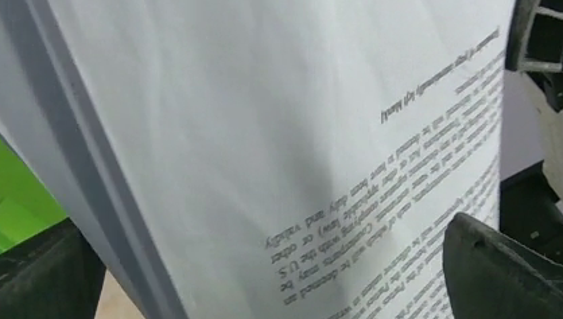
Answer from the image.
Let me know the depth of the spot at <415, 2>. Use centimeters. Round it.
About 17 cm.
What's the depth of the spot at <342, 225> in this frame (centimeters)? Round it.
About 16 cm.
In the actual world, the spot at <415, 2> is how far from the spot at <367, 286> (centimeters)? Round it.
About 9 cm.
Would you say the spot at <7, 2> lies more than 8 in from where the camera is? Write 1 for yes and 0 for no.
0
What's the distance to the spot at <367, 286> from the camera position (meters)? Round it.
About 0.18 m.
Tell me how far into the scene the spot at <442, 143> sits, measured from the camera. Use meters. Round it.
About 0.19 m.
